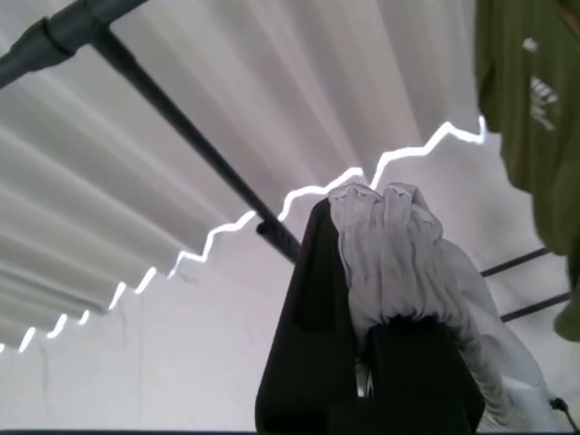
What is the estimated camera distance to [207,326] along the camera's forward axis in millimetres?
1500

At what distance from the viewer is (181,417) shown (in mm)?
1364

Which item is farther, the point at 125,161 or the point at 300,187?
the point at 300,187

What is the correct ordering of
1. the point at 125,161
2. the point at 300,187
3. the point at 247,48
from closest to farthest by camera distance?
the point at 247,48 → the point at 125,161 → the point at 300,187

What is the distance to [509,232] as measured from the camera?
1180 mm

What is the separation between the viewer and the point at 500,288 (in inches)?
43.91

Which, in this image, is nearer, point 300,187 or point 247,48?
point 247,48

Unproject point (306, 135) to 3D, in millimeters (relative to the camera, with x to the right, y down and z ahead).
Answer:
(58, -279, 1344)

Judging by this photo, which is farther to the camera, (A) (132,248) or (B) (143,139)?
(A) (132,248)

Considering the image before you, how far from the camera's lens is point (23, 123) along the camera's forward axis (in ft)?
3.498

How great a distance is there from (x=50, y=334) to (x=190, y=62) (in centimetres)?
149.1

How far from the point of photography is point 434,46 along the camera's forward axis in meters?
1.176

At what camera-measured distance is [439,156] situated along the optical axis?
1420mm

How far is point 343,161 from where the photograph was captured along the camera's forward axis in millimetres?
1476

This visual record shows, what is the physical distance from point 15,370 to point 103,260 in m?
0.774

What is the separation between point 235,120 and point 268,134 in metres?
0.128

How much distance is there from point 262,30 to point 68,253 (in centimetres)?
109.0

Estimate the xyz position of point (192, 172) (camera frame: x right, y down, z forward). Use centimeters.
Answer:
(-32.7, -15.4, 135.3)

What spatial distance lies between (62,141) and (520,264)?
1.369 metres

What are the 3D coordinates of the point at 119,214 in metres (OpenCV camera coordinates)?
(-0.598, -0.011, 1.412)

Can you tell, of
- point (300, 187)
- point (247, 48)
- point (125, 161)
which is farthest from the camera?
point (300, 187)

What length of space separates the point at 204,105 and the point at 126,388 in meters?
1.109

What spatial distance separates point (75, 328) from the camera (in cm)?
180.1
